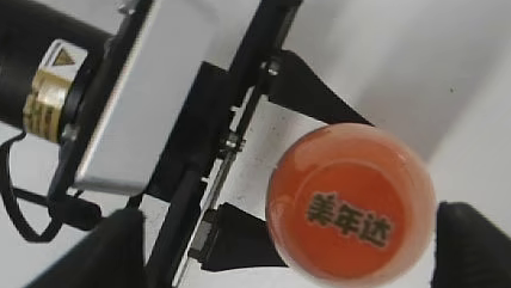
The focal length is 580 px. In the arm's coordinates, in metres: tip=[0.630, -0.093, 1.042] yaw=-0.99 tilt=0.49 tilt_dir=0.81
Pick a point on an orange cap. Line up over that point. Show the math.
Orange cap: pixel (351, 204)
Going straight down, the gripper lands at: (305, 231)
Gap right in the image ≈ 0.013 m
Gap up in the image ≈ 0.007 m
Image right, in the arm's axes = (cos(yaw), sin(yaw)) = (cos(-0.99), sin(-0.99)) = (0.549, -0.836)
Image up, in the arm's axes = (-sin(yaw), cos(yaw)) = (0.836, 0.549)
Move = gap right × image right + gap up × image up = 0.013 × (0.549, -0.836) + 0.007 × (0.836, 0.549) = (0.013, -0.007) m
Goal = tip + move = (0.630, -0.093) + (0.013, -0.007) = (0.643, -0.100) m
Length of the move = √(0.013² + (-0.007)²) = 0.015 m
Lined up before moving (within 0.02 m)? 0.015 < 0.02, so yes
